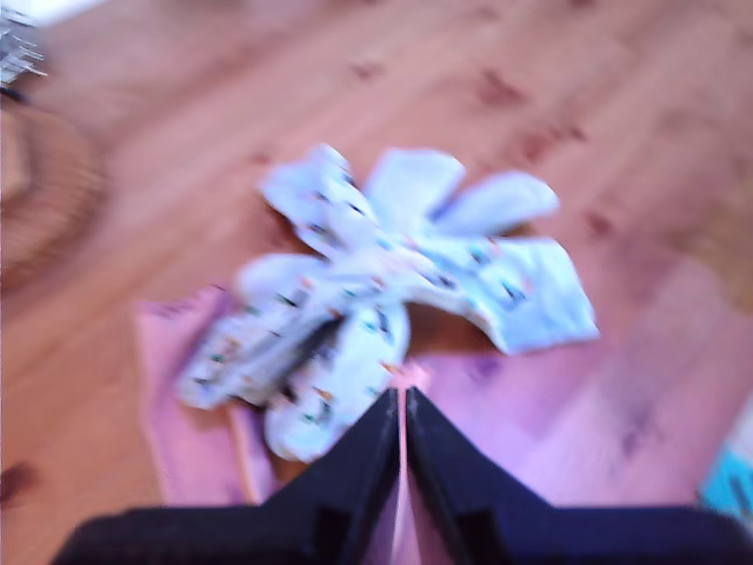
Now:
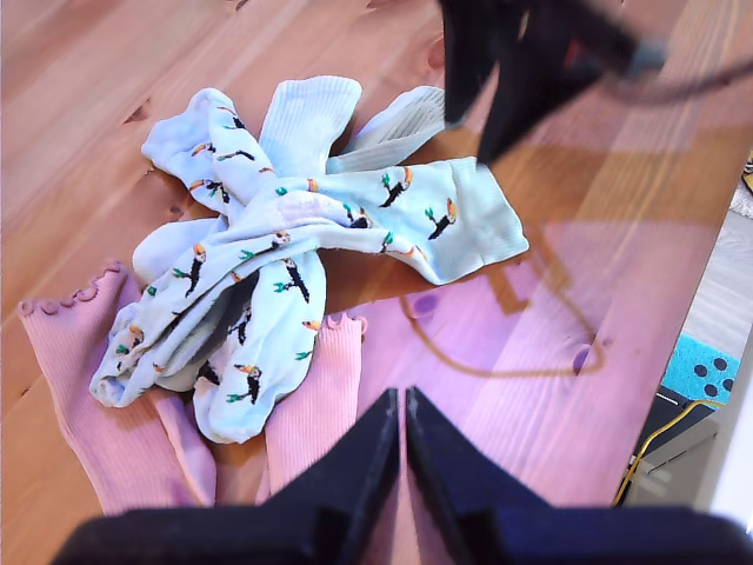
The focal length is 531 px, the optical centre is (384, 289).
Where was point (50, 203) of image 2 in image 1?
[171, 219]
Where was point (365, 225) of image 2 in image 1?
[451, 287]
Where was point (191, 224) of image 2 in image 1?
[292, 259]
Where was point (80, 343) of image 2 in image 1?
[179, 344]
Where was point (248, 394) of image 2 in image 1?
[320, 418]
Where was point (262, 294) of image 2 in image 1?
[353, 331]
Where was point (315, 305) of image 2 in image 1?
[395, 350]
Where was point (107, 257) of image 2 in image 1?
[213, 274]
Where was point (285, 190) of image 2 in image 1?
[386, 243]
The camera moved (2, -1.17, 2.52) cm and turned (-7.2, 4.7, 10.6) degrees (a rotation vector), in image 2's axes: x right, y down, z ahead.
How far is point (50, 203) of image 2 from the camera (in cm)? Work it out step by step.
Same point in image 1: (171, 219)
Lens distortion: small
Corrected for the turn = (171, 219) rotated by (7.2, -4.7, -10.6) degrees = (97, 193)
Parallax in x = 97 − 50 = 47 px
Pixels from centre = 97 − 384 = -287 px
Depth = (focal length × move right − pixels from centre × move ahead) ÷ parallax = (531 × 2 − (-287) × 2.52) ÷ 47 = (1062 − (-723.24)) ÷ 47 = 1785.24 ÷ 47 = 38.0 cm
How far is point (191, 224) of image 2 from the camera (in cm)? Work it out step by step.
Same point in image 1: (292, 259)
Lens distortion: small
Corrected for the turn = (292, 259) rotated by (7.2, -4.7, -10.6) degrees = (235, 213)
Parallax in x = 235 − 191 = 44 px
Pixels from centre = 235 − 384 = -149 px
Depth = (focal length × move right − pixels from centre × move ahead) ÷ parallax = (531 × 2 − (-149) × 2.52) ÷ 44 = (1062 − (-375.48)) ÷ 44 = 1437.48 ÷ 44 = 32.7 cm
